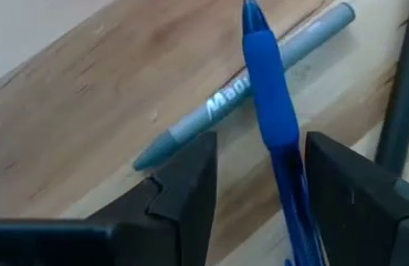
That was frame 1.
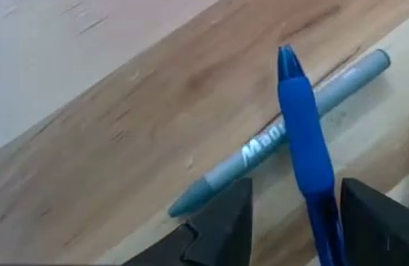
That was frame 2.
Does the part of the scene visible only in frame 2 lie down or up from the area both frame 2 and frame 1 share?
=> Up.
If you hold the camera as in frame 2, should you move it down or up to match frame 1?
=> Down.
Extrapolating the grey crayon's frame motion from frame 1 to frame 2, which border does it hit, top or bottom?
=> Bottom.
